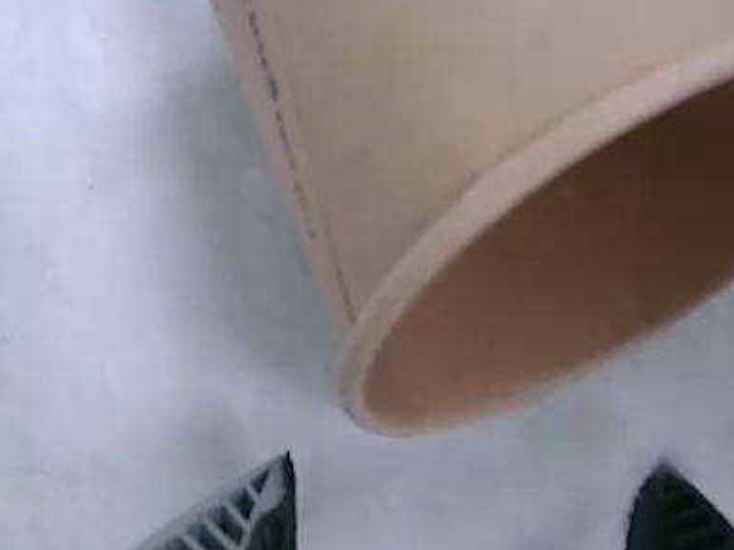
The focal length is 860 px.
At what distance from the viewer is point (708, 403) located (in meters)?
0.151

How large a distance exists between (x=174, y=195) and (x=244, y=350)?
0.106 feet

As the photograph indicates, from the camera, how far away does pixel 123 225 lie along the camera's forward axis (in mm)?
161

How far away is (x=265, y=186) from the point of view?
0.528 feet

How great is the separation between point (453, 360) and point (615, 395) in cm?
3.6

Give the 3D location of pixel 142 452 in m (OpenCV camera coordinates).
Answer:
(-0.042, 0.033, 0.157)

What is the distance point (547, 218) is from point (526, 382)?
2.8 cm

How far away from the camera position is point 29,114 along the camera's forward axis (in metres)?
0.163

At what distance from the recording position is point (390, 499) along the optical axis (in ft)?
0.498

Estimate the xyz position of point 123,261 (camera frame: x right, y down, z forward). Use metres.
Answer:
(-0.046, -0.003, 0.161)

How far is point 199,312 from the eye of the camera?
158 mm

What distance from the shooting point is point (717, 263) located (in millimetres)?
134

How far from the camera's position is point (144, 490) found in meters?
0.156

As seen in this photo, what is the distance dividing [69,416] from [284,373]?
42mm

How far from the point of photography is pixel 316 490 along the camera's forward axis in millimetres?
154

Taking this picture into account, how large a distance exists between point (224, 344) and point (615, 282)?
0.069m

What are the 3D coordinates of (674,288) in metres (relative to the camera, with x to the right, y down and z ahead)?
(0.048, 0.002, 0.138)

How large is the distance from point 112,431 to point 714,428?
0.107m
